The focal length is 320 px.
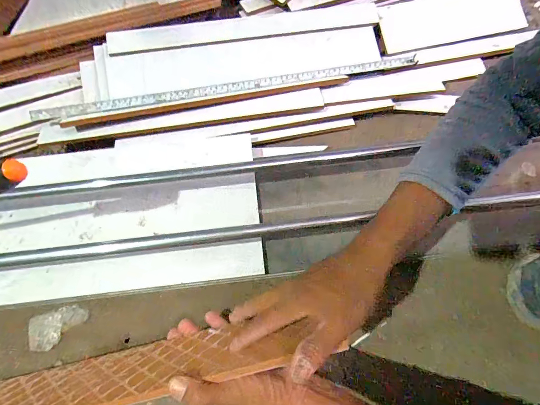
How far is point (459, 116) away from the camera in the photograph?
0.342 meters

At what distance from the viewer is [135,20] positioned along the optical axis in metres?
0.598

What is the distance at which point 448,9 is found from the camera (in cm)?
68.7

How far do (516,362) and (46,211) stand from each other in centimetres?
74.1

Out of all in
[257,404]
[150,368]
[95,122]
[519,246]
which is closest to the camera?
[257,404]

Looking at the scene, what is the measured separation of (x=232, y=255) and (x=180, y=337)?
125 millimetres

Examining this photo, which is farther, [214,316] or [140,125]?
[140,125]

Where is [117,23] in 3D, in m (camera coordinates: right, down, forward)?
(-0.285, -0.335, 0.595)

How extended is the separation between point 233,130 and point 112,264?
290 mm

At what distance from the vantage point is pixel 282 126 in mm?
565

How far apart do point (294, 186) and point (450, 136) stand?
239 millimetres

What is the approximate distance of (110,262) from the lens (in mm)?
455

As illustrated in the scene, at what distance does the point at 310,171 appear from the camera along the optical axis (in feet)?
1.720

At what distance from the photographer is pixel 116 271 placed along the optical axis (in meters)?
0.454

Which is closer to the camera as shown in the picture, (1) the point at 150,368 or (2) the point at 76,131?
(1) the point at 150,368

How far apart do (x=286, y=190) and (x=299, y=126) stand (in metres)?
0.131

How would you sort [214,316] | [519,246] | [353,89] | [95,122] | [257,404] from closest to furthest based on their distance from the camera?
[257,404]
[214,316]
[519,246]
[95,122]
[353,89]

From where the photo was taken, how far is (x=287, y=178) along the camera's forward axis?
0.523 metres

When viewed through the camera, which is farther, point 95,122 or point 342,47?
point 342,47

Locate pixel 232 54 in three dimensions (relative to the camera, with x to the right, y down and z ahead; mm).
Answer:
(-72, -286, 612)

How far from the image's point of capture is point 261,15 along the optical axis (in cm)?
61.9

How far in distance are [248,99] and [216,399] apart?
456 millimetres

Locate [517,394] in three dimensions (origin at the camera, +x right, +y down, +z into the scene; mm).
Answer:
(335, 260, 430)
